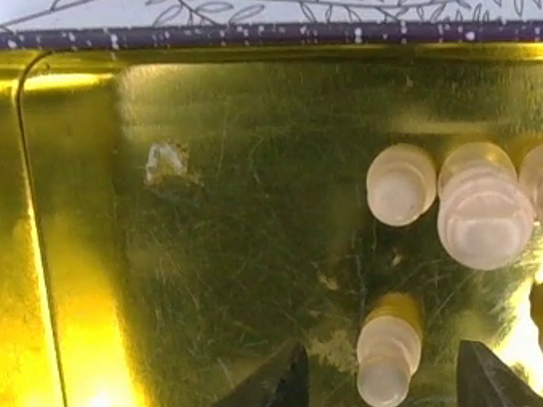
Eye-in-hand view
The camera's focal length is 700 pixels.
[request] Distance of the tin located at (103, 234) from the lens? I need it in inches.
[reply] 7.2
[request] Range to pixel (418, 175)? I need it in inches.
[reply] 5.7
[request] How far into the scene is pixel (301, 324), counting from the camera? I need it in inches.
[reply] 7.0
